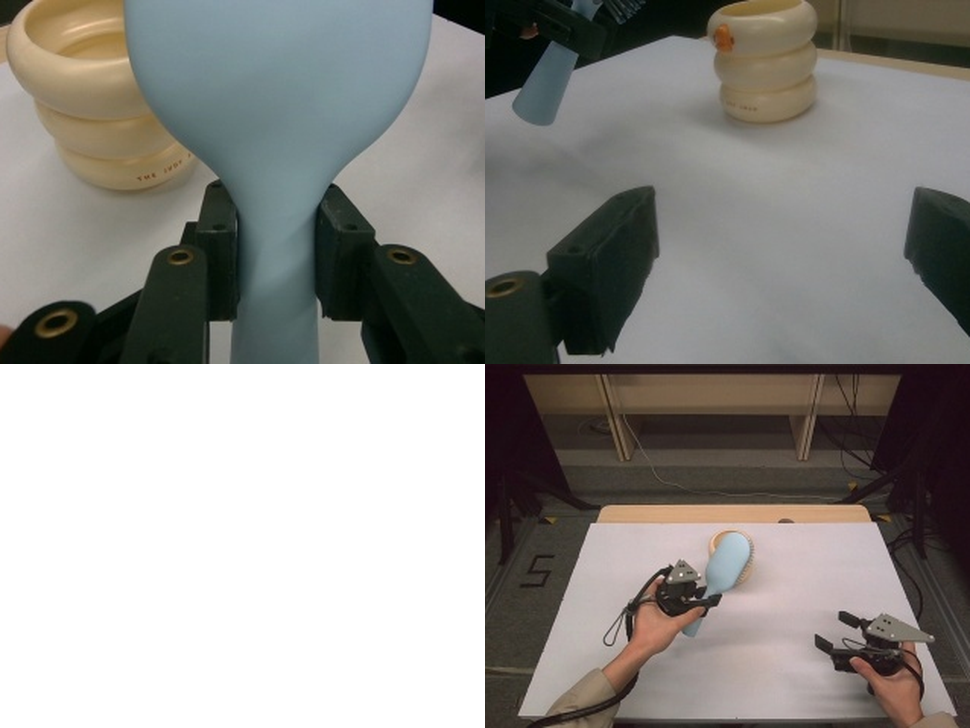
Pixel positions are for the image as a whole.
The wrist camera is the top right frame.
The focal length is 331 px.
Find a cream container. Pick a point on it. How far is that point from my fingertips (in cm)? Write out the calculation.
Where the fingertips would meet: pixel (778, 201), depth ≈ 11.2 cm
Cream container: pixel (766, 64), depth ≈ 29.4 cm
Forward = object depth − fingertip depth = 29.4 − 11.2 = 18.2 cm
Right of the fingertips ≈ 0.3 cm
Down from the fingertips ≈ -11.1 cm
Distance = √(forward² + right² + down²) = √(18.2² + 0.3² + (-11.1)²) = 21.3 cm
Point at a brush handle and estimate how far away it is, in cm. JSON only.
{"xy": [546, 87], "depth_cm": 24.9}
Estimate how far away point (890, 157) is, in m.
0.269
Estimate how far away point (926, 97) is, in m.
0.344
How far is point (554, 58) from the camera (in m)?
0.242
